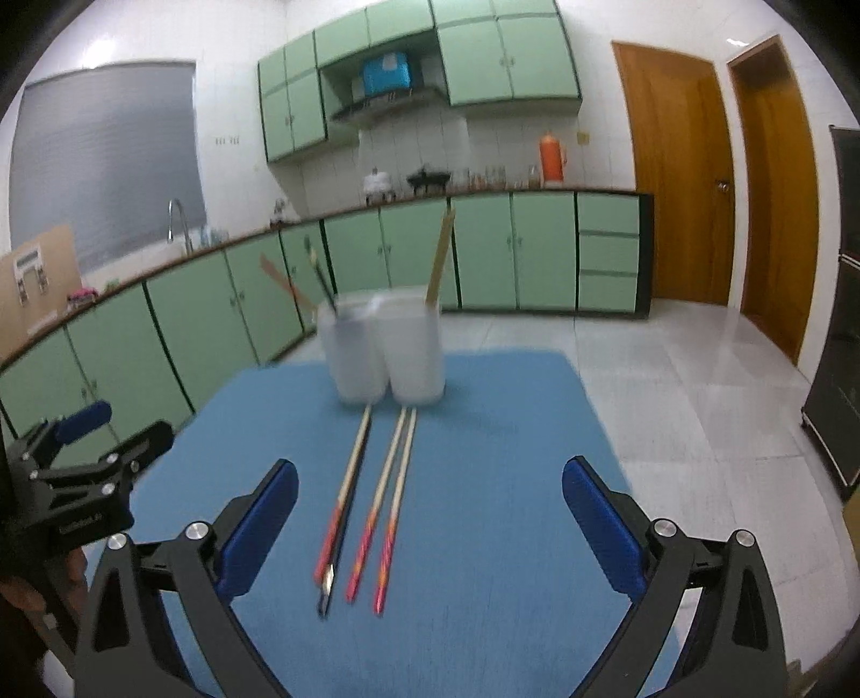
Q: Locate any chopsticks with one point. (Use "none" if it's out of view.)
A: (371, 516)
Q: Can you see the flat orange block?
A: No
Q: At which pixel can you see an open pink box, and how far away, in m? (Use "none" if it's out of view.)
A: none
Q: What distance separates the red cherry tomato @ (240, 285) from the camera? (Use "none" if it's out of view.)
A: none
